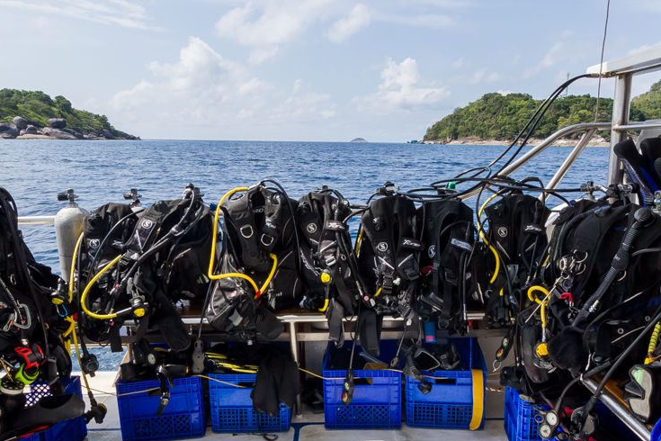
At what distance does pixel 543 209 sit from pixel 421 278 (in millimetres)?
723

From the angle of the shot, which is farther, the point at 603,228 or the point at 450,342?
the point at 450,342

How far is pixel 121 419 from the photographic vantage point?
8.36ft

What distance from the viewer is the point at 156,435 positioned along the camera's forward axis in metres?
2.61

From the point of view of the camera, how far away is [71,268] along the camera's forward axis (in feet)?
9.26

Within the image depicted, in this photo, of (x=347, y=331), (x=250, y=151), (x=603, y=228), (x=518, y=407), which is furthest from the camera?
(x=250, y=151)

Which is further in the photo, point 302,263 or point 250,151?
point 250,151

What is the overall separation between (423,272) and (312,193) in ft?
2.43

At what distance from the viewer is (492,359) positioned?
3.14 m

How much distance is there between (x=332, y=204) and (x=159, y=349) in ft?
4.03

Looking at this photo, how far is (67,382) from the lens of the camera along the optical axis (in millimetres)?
2503

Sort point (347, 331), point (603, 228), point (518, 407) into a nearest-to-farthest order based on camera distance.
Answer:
point (603, 228)
point (518, 407)
point (347, 331)

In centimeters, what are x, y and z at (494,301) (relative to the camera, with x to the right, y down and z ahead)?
(81, 40, 251)

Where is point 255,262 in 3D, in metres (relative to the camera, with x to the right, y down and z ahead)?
(-0.37, 0.21, 2.55)

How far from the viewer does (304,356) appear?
304 cm

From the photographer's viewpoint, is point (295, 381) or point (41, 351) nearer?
point (41, 351)

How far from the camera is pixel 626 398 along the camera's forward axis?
168 centimetres

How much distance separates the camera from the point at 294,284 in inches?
111

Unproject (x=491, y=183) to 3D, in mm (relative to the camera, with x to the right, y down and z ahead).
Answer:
(833, -192, 2625)

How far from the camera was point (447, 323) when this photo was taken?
2.46m

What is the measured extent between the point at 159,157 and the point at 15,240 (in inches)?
1355

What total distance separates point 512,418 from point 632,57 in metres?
1.85

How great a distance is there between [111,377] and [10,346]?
149 centimetres
